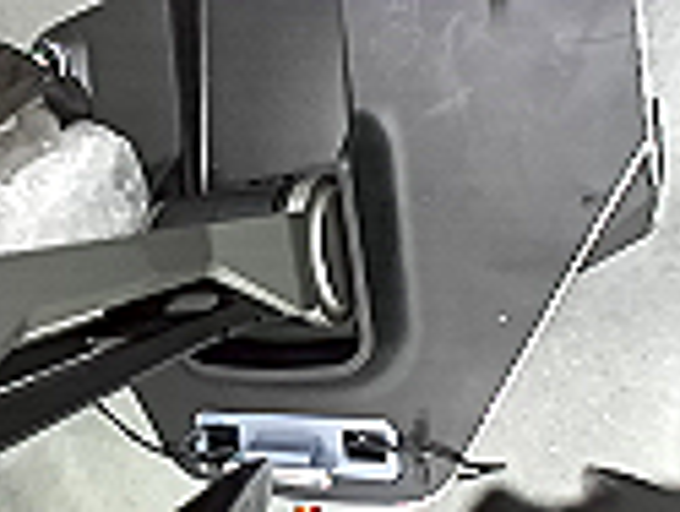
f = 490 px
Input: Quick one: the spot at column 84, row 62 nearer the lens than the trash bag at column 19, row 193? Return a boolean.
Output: False
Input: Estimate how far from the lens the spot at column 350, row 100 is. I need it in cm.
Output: 42.3 centimetres.
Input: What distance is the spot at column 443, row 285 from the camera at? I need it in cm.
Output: 39.6 centimetres.
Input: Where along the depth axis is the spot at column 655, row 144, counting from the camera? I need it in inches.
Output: 13.5 inches.
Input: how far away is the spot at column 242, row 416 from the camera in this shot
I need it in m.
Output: 0.494 metres.
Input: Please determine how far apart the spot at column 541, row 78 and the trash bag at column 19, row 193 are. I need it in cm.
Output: 37.4 centimetres.
